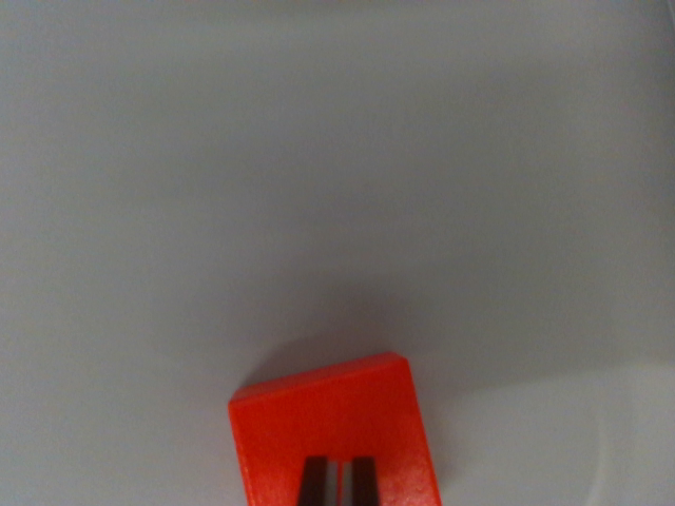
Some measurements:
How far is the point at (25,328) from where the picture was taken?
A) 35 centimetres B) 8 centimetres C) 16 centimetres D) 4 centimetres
C
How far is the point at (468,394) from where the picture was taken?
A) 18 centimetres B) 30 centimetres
A
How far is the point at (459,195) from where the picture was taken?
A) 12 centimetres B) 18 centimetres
B
